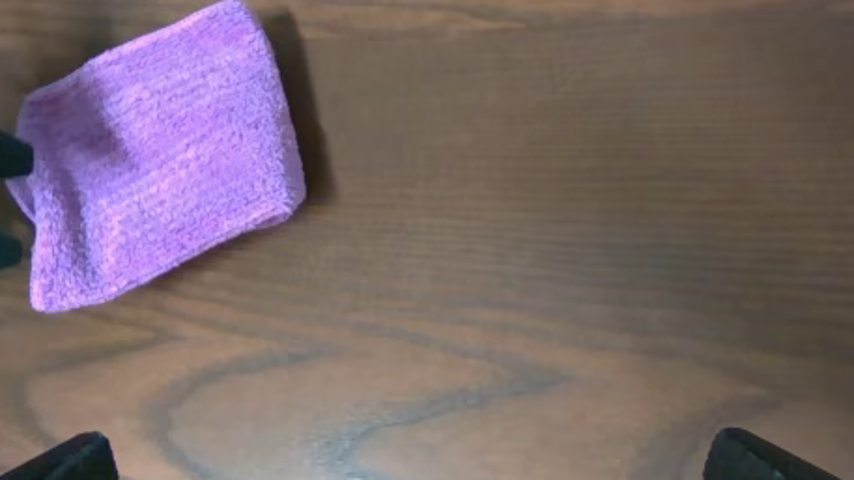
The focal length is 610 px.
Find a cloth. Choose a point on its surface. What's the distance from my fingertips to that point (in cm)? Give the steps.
Where the fingertips would meet: at (400, 477), depth ≈ 9.5 cm
Cloth: at (159, 135), depth ≈ 30.9 cm
Forward = object depth − fingertip depth = 30.9 − 9.5 = 21.4 cm
Right of the fingertips ≈ -12.4 cm
Down from the fingertips ≈ -9.6 cm
Straight-line distance = √(forward² + right² + down²) = √(21.4² + (-12.4)² + (-9.6)²) = 26.5 cm
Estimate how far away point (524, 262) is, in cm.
27.8
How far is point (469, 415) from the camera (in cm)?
26.4
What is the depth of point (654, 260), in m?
0.263
